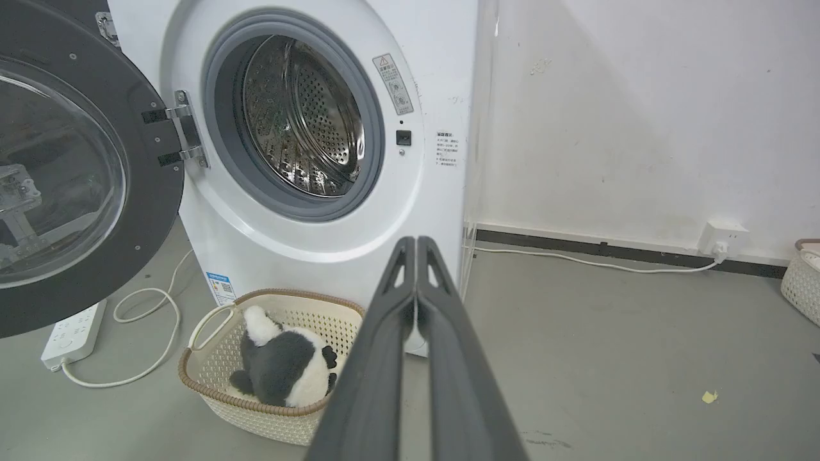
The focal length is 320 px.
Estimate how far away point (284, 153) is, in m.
0.750
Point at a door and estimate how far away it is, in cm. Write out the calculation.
Location: (77, 173)
Edge pixels: (92, 30), (92, 305)
Apparent size = 305 - 30 = 275 px
Physical size ≈ 42.0 cm
Depth = focal length × physical size / apparent size = 320 × 42.0 / 275 = 48.9 cm
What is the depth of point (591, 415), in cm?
56.9
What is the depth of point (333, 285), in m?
0.627
